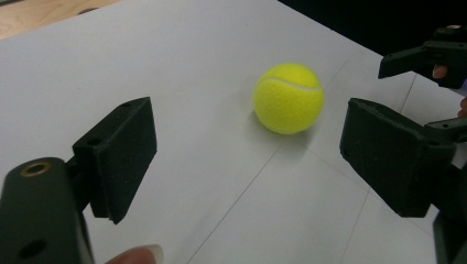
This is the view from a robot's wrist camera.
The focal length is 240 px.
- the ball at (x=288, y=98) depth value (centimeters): 20
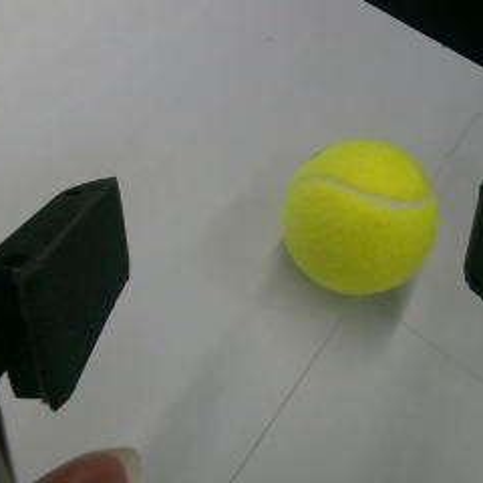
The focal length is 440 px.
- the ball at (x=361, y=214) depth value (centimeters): 16
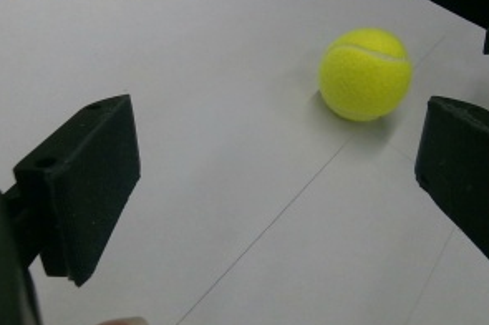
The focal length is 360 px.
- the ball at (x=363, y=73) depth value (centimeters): 24
